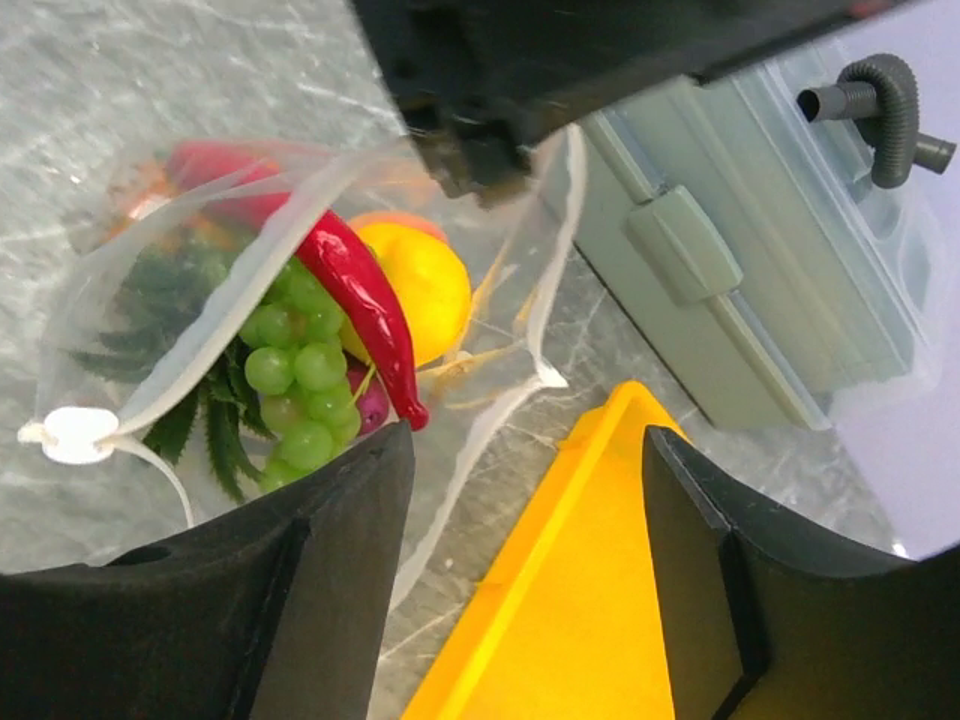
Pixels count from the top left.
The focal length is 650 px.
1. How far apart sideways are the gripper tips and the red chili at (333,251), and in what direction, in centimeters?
left by 7.2cm
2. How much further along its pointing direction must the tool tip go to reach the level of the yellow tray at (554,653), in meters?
0.056m
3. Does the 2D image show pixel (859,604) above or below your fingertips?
below
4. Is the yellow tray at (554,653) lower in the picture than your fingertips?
yes
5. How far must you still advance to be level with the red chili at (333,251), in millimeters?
93mm
